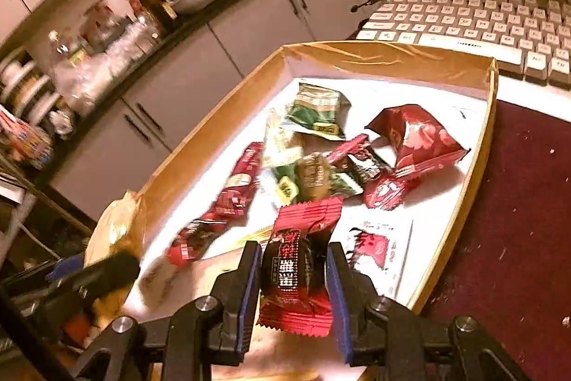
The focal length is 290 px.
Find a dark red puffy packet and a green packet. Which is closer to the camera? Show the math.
Dark red puffy packet: at (423, 146), depth ≈ 15.3 cm
Green packet: at (318, 110), depth ≈ 22.3 cm
Depths: 15.3 < 22.3
Closer to the camera: dark red puffy packet
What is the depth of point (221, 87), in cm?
95.9
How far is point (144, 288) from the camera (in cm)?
20.0
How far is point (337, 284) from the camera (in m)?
0.090
